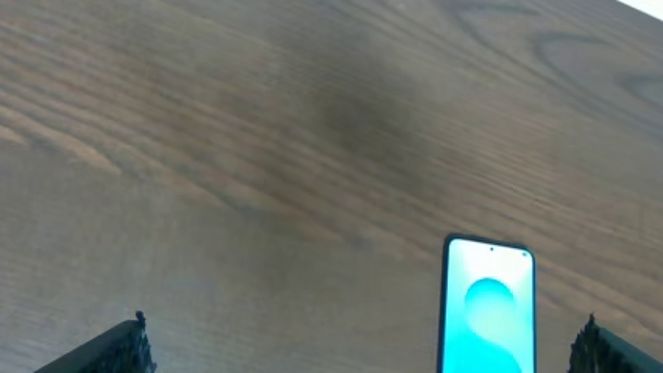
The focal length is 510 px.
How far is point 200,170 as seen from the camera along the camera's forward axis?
36.2 centimetres

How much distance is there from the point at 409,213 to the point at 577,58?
9.99 inches

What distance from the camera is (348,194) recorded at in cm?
38.2

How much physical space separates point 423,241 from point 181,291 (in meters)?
0.17

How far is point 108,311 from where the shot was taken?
0.32 metres

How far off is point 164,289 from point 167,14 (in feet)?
0.68

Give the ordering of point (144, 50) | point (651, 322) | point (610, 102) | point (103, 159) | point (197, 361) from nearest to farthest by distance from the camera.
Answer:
point (197, 361), point (103, 159), point (144, 50), point (651, 322), point (610, 102)

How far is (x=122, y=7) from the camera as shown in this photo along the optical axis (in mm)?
389

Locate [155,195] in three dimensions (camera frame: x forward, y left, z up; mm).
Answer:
(350, 118, -6)

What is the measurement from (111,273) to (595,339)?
304 millimetres

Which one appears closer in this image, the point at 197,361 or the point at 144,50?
the point at 197,361

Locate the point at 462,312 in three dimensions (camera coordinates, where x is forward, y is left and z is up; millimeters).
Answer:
(367, -96, -92)

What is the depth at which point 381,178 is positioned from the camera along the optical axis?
39.2 cm

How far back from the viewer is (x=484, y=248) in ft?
1.26

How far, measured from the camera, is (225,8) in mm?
409

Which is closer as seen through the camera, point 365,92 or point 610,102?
point 365,92

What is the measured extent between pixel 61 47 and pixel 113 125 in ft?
0.23

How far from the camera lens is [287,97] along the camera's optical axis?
1.301 ft

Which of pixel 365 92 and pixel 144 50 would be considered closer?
pixel 144 50

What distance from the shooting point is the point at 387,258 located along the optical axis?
373 mm

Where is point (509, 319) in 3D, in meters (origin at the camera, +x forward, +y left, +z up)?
(0.370, -0.133, -0.099)

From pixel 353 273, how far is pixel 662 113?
36.8cm

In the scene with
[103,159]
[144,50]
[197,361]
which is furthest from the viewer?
[144,50]
